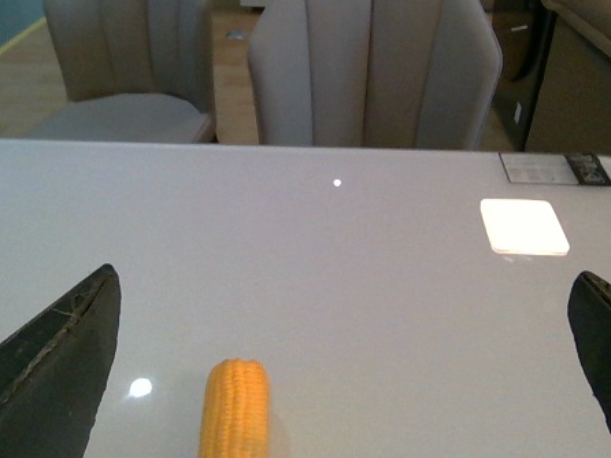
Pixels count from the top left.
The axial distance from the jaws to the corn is 146 mm.
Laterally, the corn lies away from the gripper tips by 53 mm left.
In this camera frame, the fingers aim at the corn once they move down.
